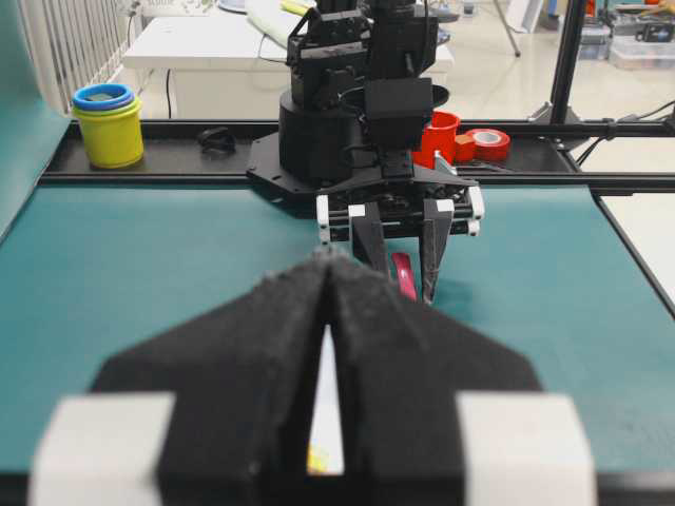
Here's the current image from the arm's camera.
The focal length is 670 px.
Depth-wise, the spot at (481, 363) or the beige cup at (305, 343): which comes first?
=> No beige cup visible
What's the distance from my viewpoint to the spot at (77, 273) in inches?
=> 25.0
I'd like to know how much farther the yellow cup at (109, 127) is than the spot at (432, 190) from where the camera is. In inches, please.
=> 9.3
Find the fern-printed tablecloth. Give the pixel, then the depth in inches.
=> Fern-printed tablecloth not visible
